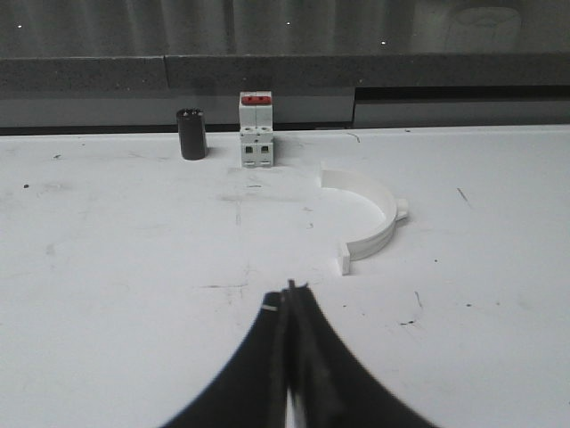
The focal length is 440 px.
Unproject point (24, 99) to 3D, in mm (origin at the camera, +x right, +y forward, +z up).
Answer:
(-308, 529, 124)

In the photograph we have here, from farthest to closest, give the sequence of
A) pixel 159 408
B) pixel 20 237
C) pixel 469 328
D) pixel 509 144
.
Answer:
pixel 509 144 → pixel 20 237 → pixel 469 328 → pixel 159 408

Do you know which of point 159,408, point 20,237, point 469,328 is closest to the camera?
point 159,408

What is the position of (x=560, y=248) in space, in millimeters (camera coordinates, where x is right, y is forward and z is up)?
(235, 374, -38)

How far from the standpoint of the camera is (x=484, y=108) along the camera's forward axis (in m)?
0.567

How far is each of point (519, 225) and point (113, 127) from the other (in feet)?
1.547

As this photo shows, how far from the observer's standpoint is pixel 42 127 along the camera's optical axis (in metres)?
0.555

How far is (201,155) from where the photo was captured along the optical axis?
0.499 metres

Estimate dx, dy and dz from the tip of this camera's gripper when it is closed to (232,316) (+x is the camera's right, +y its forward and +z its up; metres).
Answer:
(-0.038, 0.193, -0.048)

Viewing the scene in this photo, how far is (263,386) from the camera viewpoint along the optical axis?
72 mm

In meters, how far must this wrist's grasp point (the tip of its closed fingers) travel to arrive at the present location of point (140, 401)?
0.185

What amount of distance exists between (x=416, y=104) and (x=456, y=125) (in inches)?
2.58

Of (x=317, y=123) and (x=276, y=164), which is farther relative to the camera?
(x=317, y=123)

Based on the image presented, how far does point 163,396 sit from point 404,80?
426mm

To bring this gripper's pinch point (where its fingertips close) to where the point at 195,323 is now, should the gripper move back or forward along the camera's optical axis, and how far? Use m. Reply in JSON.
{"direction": "forward", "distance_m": 0.190}

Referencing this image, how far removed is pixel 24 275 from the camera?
0.344 m

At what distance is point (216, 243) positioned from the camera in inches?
14.87

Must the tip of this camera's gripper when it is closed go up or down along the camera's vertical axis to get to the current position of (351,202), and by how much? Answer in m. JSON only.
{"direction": "up", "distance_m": 0.033}

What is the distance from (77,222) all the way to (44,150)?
0.540 ft

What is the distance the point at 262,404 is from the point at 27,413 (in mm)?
249

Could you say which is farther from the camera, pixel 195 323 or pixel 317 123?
pixel 317 123

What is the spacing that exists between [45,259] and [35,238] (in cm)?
3.5

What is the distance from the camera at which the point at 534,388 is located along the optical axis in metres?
0.265

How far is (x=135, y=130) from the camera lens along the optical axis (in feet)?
1.844

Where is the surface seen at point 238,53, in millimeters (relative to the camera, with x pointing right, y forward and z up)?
(-51, 512, 175)

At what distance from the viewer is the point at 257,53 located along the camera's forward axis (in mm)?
512
